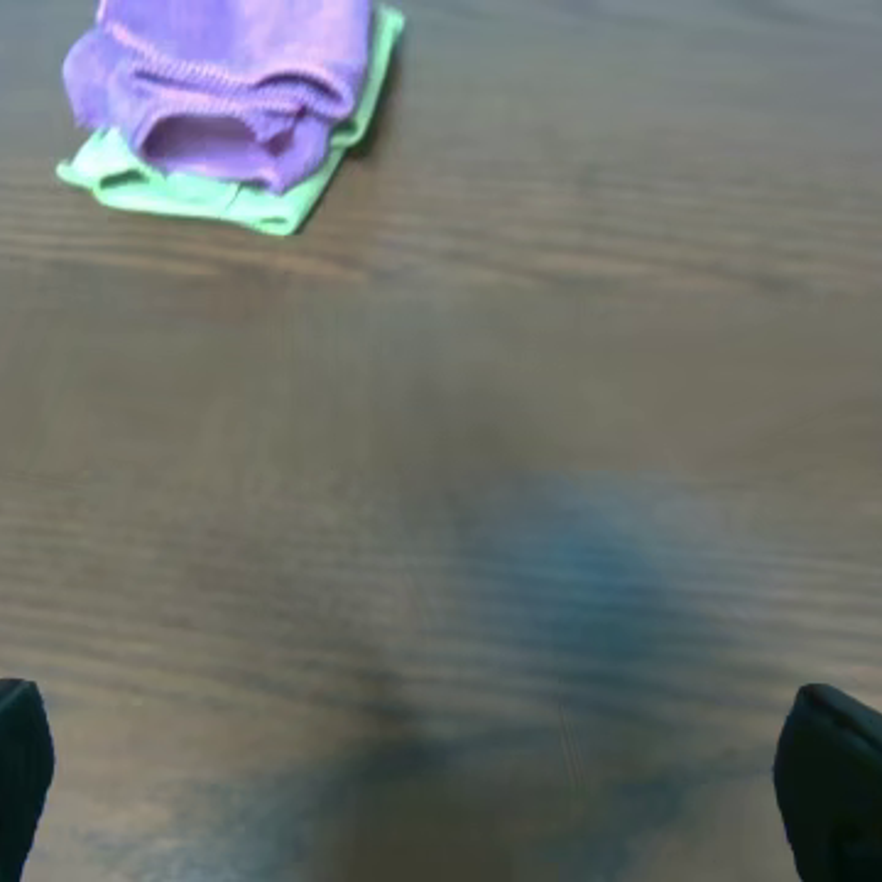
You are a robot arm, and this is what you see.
required lateral move for the green cloth at (133, 187): left
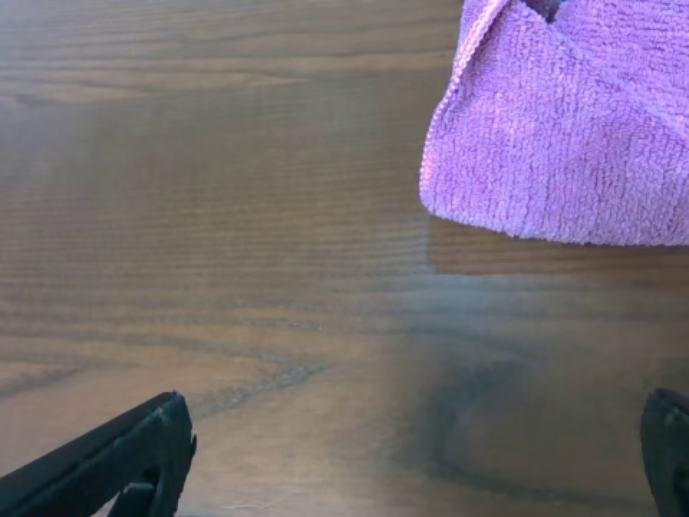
required lateral move for the purple cloth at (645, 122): right
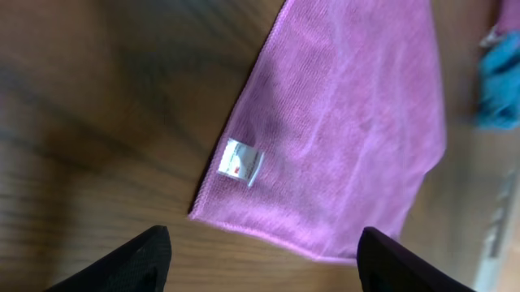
required lateral move for the purple cloth at (338, 109): right
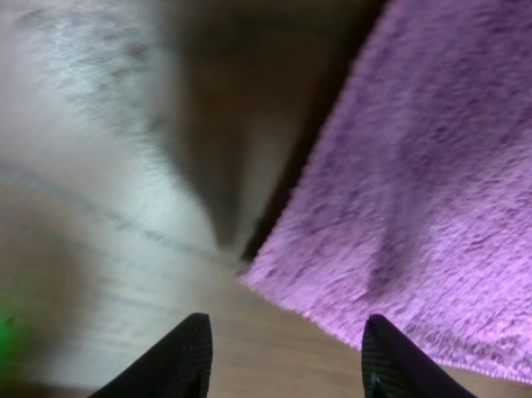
required lateral move for the purple cloth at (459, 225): right
